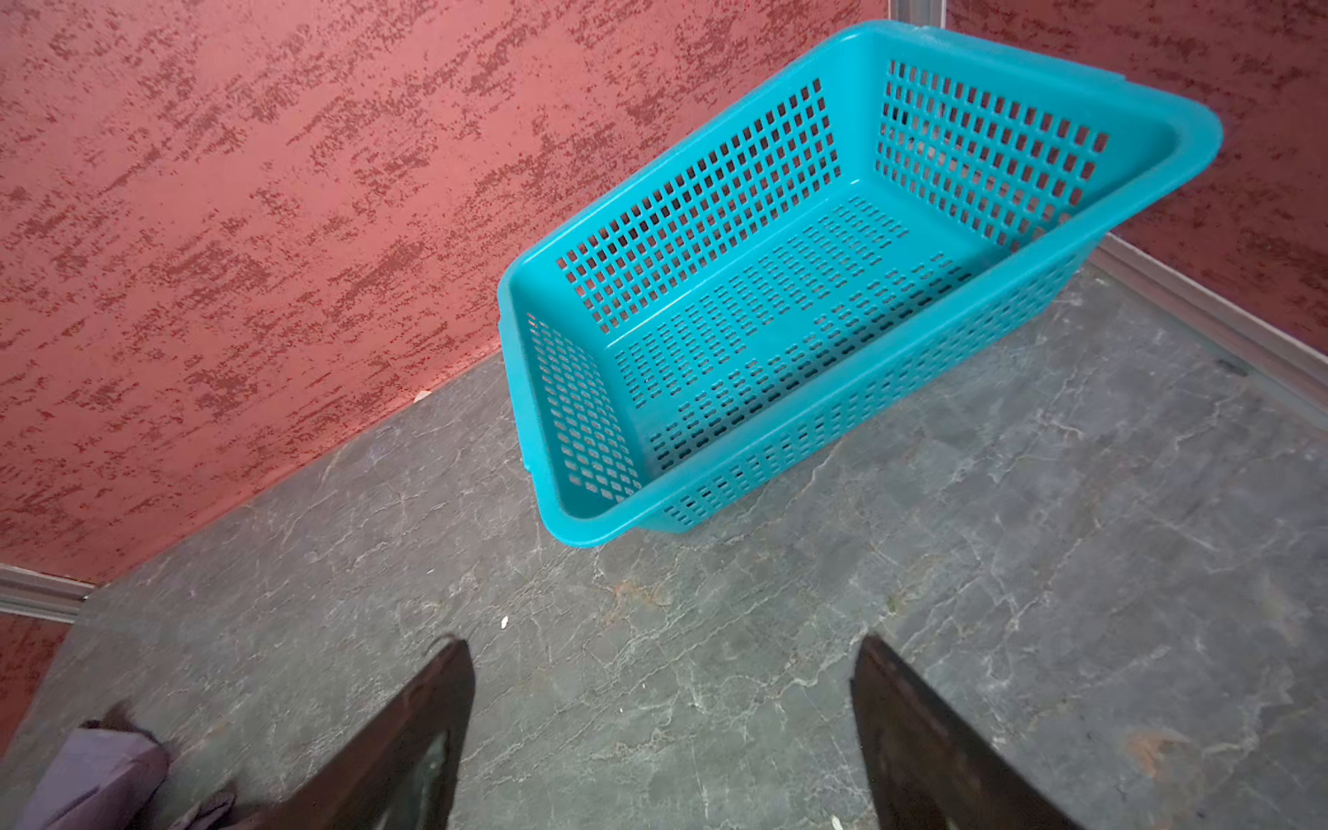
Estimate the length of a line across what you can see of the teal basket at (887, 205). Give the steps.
Actual span: about 35.7 cm
Edges: (518, 433), (1104, 71)
Span in pixels = sqrt((1104 - 518)^2 + (433 - 71)^2) = 689 px
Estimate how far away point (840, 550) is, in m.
0.273
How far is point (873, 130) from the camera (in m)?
0.387
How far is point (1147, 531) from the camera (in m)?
0.222
